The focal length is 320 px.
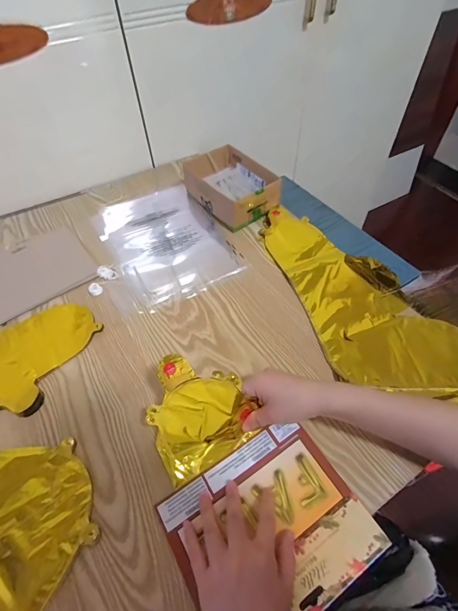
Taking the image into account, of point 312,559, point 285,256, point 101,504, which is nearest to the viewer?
point 312,559

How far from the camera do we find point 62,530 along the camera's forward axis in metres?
0.35

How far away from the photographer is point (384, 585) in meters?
0.43

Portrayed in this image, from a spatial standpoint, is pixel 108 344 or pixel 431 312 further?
pixel 431 312

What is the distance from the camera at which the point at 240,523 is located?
32.8 centimetres

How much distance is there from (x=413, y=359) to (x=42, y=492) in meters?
0.51

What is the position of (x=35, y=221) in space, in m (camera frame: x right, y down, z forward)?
(-0.418, -0.181, 0.695)

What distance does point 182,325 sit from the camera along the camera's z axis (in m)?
0.52

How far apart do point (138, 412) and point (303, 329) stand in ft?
0.89

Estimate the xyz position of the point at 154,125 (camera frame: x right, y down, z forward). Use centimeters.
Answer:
(-17.8, -42.8, 76.8)

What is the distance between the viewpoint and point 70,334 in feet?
1.67

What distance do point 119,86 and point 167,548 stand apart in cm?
80.9

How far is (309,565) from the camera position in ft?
1.07

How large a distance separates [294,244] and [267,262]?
0.07 m

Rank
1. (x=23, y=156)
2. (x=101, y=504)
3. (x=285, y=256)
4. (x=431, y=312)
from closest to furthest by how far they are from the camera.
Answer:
(x=101, y=504)
(x=285, y=256)
(x=23, y=156)
(x=431, y=312)

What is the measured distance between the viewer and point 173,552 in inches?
13.33

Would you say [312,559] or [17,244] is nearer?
[312,559]

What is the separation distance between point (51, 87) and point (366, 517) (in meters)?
0.85

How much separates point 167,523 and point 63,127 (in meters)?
0.73

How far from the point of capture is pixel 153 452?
1.310ft

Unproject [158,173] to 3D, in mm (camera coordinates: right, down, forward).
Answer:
(-176, -326, 800)

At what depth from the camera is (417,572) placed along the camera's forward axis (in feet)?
1.48
